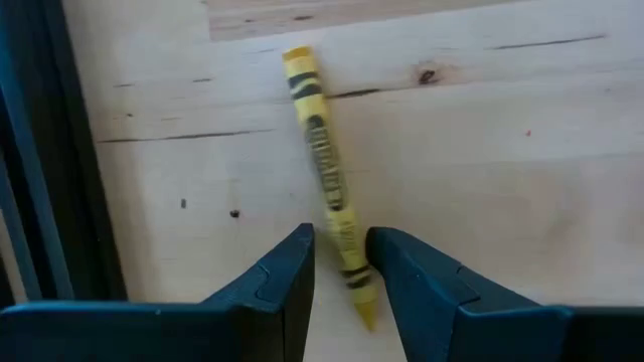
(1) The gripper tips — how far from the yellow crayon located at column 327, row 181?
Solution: 2.8 centimeters
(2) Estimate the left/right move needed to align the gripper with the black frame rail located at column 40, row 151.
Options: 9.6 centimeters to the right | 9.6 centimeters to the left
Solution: 9.6 centimeters to the left
